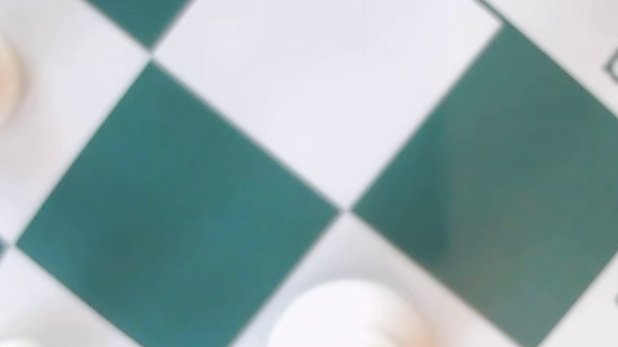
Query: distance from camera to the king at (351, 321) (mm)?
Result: 140mm
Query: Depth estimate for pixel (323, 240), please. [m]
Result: 0.147m
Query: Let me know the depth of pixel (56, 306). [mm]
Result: 150mm
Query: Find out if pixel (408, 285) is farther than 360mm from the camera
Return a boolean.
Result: false
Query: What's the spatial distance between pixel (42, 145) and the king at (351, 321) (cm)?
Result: 5.3cm
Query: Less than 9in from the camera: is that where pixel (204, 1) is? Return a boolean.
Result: true
